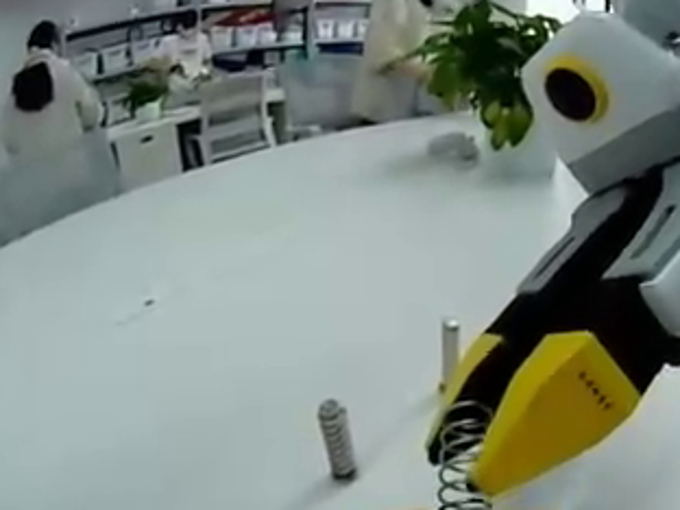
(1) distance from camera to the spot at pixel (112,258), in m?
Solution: The camera is 0.642 meters from the spot at pixel (112,258).
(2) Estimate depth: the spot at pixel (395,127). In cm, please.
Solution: Estimated at 137.1 centimeters.
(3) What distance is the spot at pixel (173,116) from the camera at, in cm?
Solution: Roughly 289.5 centimeters.
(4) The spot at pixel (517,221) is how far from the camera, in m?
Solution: Maybe 0.594 meters.
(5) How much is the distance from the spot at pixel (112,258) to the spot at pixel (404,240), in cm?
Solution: Estimated: 43.7 centimeters.
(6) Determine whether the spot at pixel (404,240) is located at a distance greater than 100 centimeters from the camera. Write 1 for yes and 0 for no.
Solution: 0
